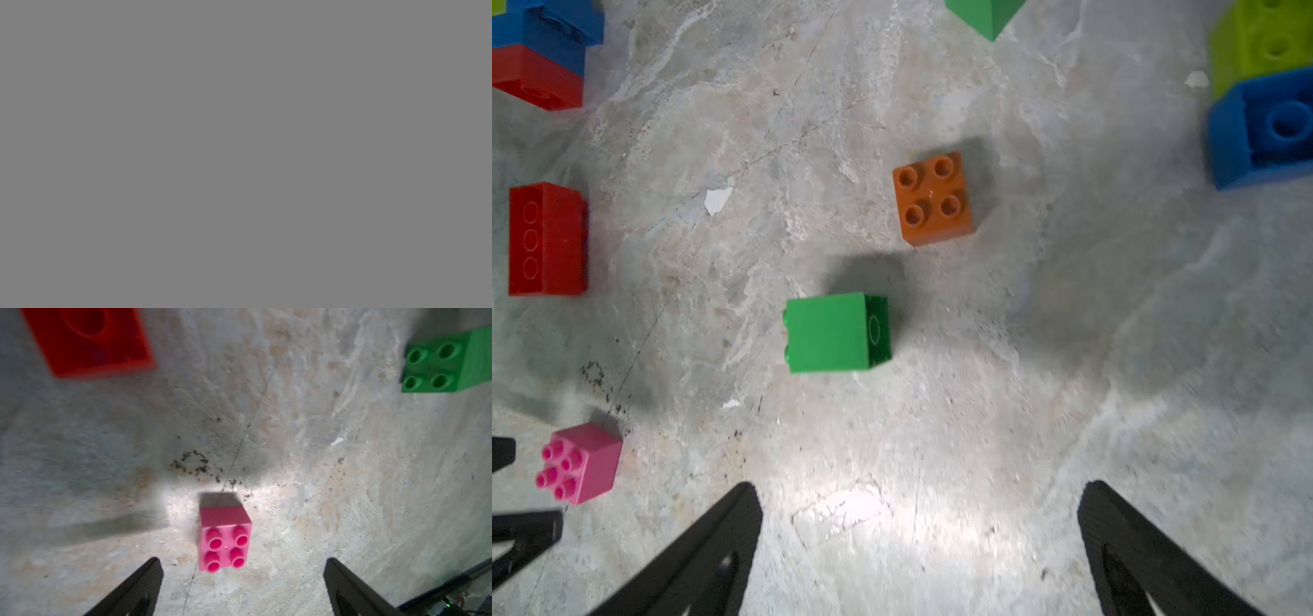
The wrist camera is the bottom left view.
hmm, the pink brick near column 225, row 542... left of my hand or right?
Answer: left
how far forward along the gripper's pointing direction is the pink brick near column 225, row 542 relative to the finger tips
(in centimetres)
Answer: 1.4
